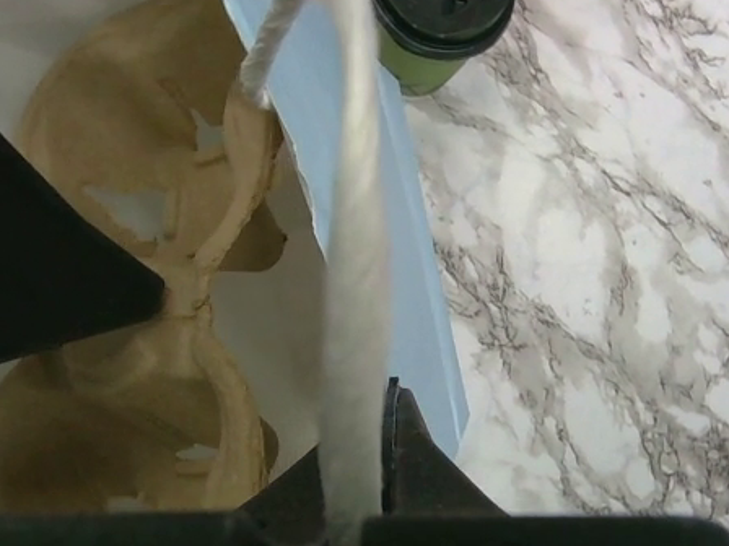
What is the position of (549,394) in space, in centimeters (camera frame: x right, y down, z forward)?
(14.0, 9.2, 47.1)

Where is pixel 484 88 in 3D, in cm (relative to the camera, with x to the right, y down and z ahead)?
(9.2, -14.0, 49.1)

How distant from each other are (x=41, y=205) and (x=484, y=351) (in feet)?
1.203

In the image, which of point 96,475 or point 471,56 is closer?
point 96,475

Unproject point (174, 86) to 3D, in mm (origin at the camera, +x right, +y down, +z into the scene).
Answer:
(-62, -61, 220)

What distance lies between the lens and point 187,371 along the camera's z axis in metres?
0.167

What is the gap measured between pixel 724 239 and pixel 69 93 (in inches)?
19.14

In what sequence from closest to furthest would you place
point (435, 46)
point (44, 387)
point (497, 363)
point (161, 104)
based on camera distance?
1. point (44, 387)
2. point (161, 104)
3. point (435, 46)
4. point (497, 363)

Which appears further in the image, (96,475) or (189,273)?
(96,475)

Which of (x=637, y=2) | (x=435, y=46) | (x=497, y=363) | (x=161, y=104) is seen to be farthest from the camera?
(x=637, y=2)

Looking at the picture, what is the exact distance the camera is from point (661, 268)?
49.4 cm

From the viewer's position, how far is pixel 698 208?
50.5cm

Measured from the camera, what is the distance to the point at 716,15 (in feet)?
1.727

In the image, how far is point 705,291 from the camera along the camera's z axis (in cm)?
49.7

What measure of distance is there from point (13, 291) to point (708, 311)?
1.648 ft

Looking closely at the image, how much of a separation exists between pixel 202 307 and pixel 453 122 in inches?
14.01

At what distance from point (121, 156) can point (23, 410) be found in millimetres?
85

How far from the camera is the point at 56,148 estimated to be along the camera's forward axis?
21.1cm

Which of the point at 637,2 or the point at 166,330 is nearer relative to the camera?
the point at 166,330

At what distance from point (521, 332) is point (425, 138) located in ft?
0.529

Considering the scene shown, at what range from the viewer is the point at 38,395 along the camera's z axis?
0.190m

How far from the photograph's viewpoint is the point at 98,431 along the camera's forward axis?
0.630 feet

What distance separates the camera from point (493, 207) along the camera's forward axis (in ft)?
1.581
